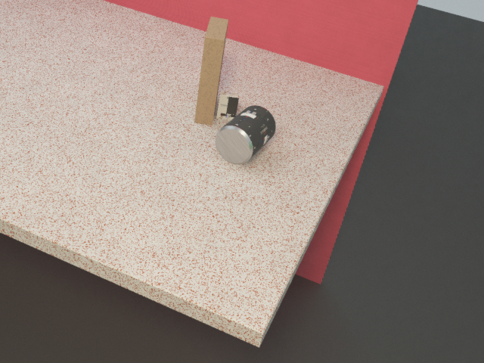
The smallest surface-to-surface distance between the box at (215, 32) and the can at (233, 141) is 5.3 centimetres.
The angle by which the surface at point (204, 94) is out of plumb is 0°.
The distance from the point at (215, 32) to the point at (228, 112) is 16.6 centimetres.
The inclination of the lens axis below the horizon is 35°.
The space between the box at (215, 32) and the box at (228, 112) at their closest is 0.5 centimetres.
